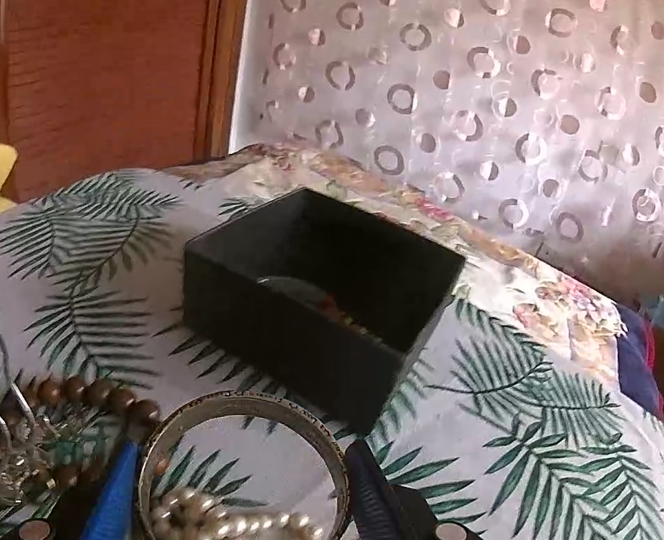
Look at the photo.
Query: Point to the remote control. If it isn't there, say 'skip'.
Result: skip
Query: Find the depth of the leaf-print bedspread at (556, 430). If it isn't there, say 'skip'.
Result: around 23.8 centimetres
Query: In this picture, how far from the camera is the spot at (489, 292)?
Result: around 101.8 centimetres
